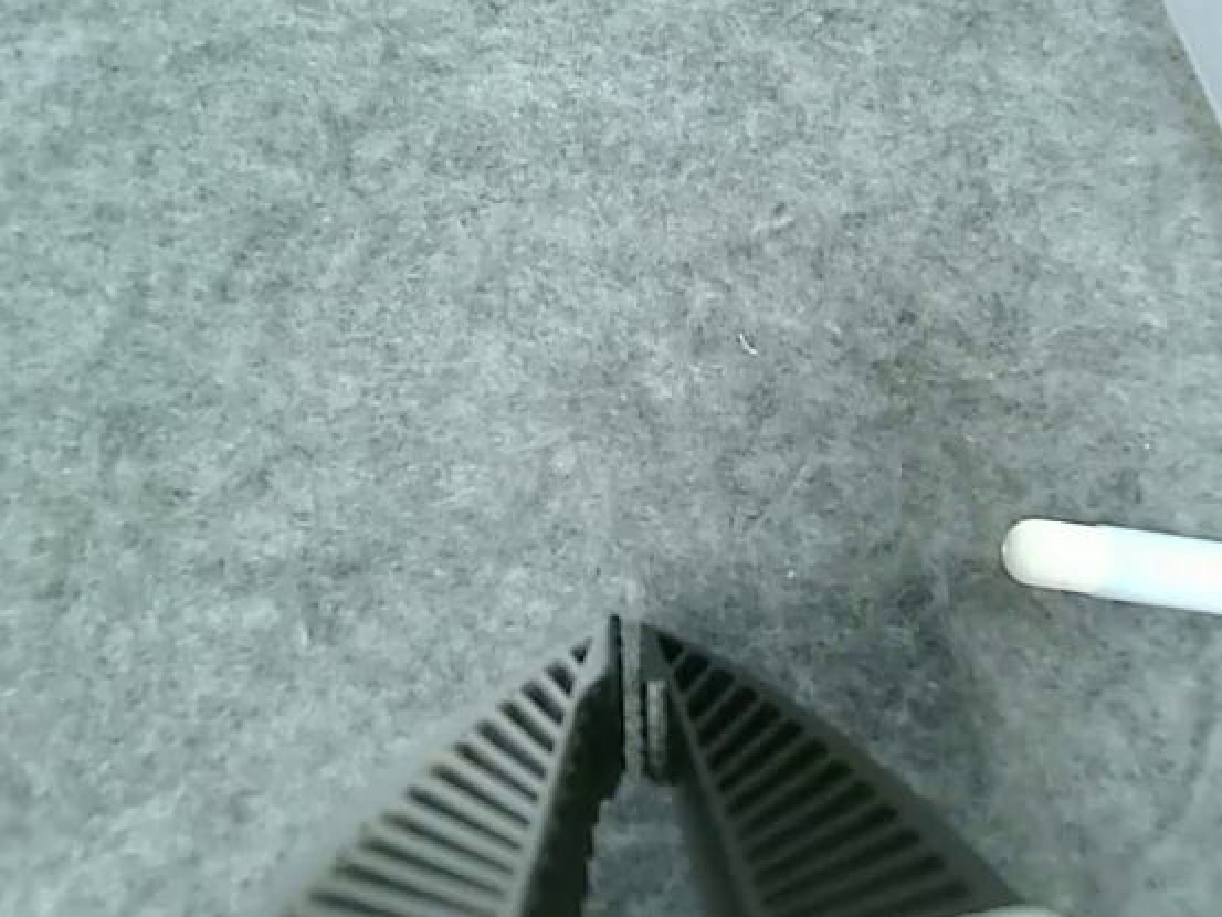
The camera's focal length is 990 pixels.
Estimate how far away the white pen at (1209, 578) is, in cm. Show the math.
Physical size: about 1.2 cm
Endpoints: (1204, 612), (1215, 542)
Size in pixels = sqrt((1215 - 1204)^2 + (612 - 542)^2) = 71 px
Depth = focal length * physical size / size in pixels = 990 * 1.2 / 71 = 16.7 cm
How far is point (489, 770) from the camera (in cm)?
10.3
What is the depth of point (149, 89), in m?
0.188
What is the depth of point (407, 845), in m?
0.088
